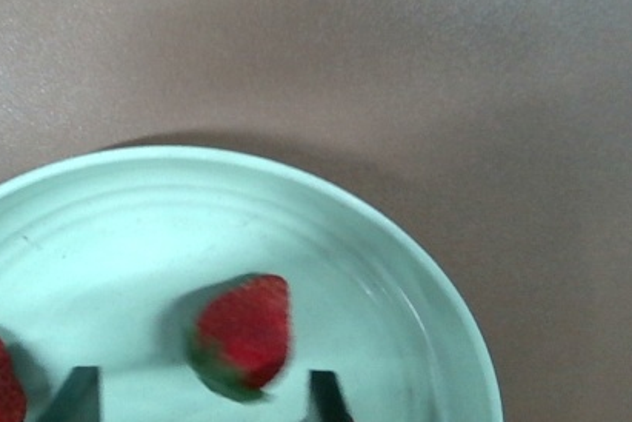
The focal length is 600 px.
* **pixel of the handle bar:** no handle bar in this image
